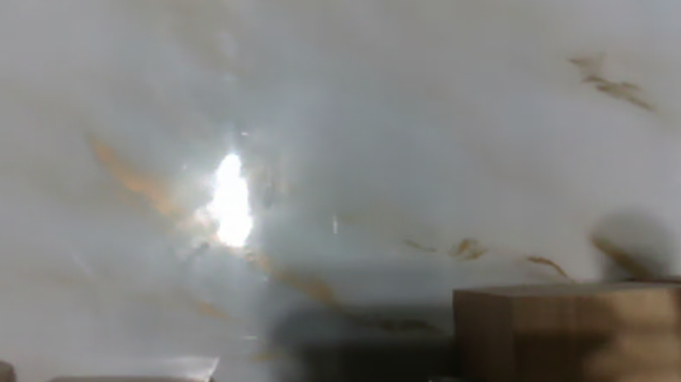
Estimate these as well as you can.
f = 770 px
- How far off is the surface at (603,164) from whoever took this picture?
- 27.0 centimeters.
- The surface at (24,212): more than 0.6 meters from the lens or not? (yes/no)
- No
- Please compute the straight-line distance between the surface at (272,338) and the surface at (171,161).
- The distance is about 6.7 centimeters.
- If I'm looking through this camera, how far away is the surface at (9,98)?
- Somewhere near 25.0 centimeters.
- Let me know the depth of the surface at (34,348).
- 24.4 centimeters, roughly.
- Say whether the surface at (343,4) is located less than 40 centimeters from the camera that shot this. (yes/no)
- Yes
